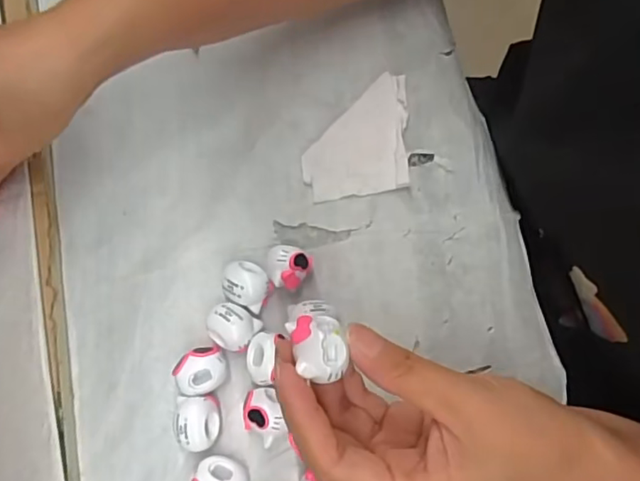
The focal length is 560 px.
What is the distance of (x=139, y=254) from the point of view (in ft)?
0.998

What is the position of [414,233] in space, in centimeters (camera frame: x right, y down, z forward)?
(5.1, -0.4, 30.0)

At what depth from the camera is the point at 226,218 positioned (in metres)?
0.308

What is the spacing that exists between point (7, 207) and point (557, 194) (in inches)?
10.98

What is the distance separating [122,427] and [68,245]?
0.103 m

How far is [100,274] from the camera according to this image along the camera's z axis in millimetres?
303

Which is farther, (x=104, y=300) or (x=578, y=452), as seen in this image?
(x=104, y=300)

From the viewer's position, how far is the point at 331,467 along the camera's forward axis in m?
0.192

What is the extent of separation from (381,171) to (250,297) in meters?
0.098

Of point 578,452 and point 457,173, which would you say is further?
point 457,173

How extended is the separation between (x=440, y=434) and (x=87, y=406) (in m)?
0.181

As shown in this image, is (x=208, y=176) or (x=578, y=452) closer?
(x=578, y=452)

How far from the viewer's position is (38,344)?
276 millimetres

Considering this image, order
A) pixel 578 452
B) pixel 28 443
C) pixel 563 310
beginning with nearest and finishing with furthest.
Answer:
pixel 578 452
pixel 28 443
pixel 563 310

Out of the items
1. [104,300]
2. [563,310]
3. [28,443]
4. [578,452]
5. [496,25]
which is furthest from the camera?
[496,25]

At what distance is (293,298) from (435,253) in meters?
0.079

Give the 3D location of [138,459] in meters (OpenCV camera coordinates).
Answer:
(-0.090, 0.109, 0.279)

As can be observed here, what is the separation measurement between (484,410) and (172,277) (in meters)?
0.175

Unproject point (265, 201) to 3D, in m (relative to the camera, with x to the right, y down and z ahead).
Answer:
(-0.030, -0.021, 0.309)

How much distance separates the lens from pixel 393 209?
30.4cm

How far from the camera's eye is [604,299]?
0.878ft

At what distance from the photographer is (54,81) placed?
24.7cm

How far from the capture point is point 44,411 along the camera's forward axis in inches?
10.68
